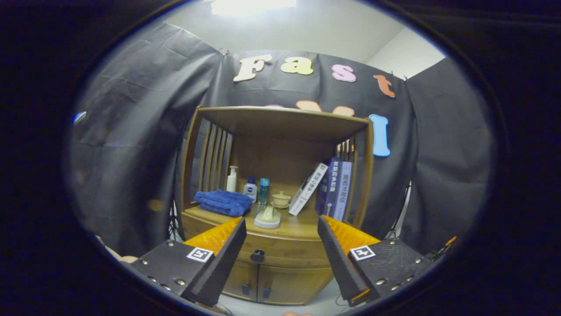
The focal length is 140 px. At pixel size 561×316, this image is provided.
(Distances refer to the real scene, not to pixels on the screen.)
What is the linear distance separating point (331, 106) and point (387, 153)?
0.482m

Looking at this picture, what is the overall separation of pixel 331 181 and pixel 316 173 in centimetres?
6.8

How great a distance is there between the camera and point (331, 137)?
575 millimetres

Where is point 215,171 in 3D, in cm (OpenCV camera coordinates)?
(-29.9, 4.0, 56.6)

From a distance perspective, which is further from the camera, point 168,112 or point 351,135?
point 168,112

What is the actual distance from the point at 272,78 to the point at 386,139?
2.892 ft

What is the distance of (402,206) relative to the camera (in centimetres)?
71.1

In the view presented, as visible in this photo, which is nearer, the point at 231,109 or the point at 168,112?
the point at 231,109

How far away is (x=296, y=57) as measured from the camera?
83.8cm

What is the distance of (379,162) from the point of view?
0.731 metres

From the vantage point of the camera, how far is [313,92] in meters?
0.793

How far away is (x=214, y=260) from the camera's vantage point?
0.061 meters

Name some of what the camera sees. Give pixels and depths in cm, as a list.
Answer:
- countertop [302, 228]: 40.1 cm
- drawer [280, 245]: 32.7 cm
- blue towel [224, 202]: 41.6 cm
- pale dish [268, 218]: 38.5 cm

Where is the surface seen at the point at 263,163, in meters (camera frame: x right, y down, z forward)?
(-0.110, -0.004, 0.716)

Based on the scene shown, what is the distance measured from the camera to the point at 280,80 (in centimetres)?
81.3

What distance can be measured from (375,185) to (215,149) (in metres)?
0.874

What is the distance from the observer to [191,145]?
0.383 metres

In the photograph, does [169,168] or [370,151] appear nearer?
[370,151]
